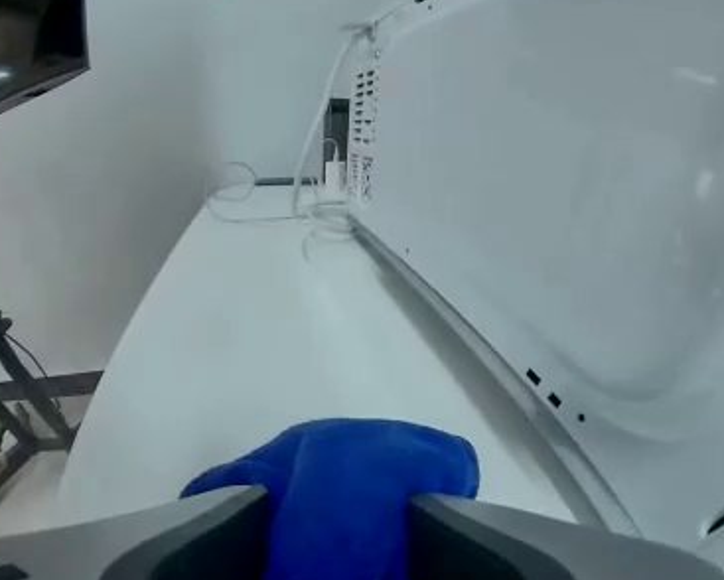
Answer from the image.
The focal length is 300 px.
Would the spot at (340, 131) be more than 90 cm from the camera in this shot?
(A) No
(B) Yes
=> A
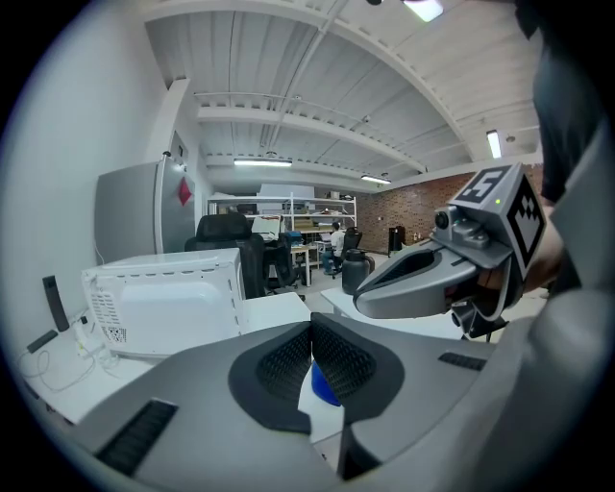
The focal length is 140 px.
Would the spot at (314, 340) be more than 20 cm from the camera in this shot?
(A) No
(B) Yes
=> A
